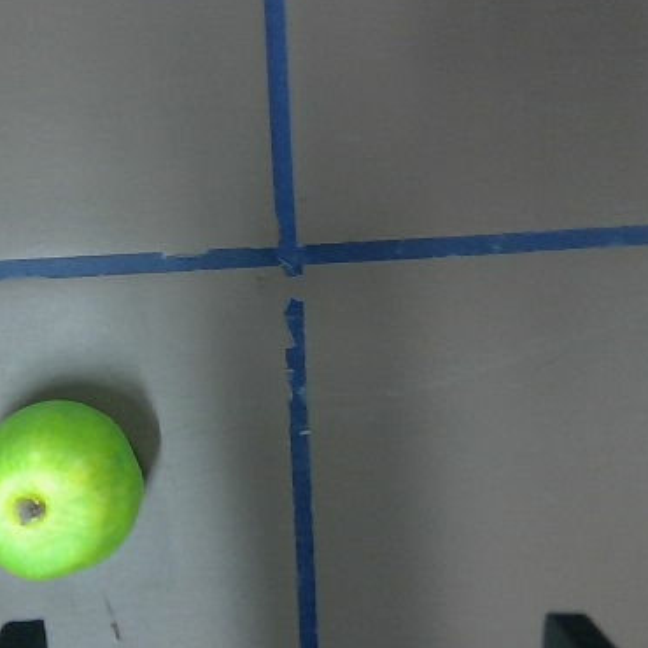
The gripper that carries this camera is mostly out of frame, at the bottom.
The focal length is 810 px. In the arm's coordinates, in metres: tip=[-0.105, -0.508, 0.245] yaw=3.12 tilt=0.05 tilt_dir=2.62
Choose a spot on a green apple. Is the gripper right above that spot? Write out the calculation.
Green apple: at (53, 496)
Going straight down, the gripper lands at: (234, 388)
Error right in the image ≈ -0.082 m
Error up in the image ≈ -0.033 m
Image right, in the arm's axes = (cos(yaw), sin(yaw)) = (cos(3.12), sin(3.12)) = (-1.000, 0.022)
Image up, in the arm's axes = (-sin(yaw), cos(yaw)) = (-0.022, -1.000)
Move = error right × image right + error up × image up = -0.082 × (-1.000, 0.022) + (-0.033) × (-0.022, -1.000) = (0.083, 0.031) m
Target = tip + move = (-0.105, -0.508) + (0.083, 0.031) = (-0.022, -0.477) m
Distance to move = √(0.083² + 0.031²) = 0.089 m
Lined up (within 0.02 m)? 0.089 ≥ 0.02, so no
